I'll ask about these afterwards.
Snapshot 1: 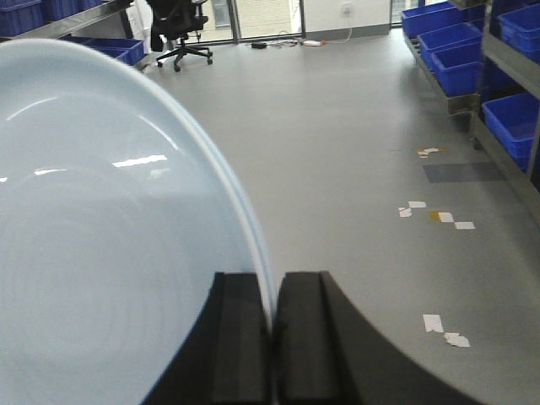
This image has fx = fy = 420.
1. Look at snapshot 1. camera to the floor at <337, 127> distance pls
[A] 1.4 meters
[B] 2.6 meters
B
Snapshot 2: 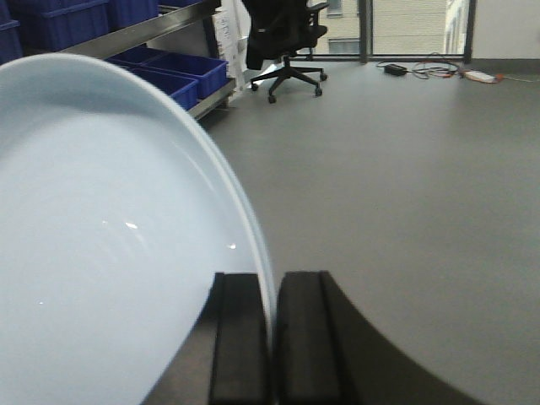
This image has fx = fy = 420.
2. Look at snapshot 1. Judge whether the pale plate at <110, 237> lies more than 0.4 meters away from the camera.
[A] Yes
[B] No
B
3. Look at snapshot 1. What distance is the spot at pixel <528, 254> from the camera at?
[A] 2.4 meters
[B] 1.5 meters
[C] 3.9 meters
B
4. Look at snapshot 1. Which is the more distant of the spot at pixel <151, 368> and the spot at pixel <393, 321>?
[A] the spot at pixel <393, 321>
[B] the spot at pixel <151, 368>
A
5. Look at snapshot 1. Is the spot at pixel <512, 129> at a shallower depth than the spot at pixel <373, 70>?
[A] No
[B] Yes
B
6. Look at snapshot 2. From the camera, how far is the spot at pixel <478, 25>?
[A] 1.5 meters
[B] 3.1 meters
B
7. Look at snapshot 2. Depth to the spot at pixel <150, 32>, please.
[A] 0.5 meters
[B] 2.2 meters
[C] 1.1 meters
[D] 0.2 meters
B
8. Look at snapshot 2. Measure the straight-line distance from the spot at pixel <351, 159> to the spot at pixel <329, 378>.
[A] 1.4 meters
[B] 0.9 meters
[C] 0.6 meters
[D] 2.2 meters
D
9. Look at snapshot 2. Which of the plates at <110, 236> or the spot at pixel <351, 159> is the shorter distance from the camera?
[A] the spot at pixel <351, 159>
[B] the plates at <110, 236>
B
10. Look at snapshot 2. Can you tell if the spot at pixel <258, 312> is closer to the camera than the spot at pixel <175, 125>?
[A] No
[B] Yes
B
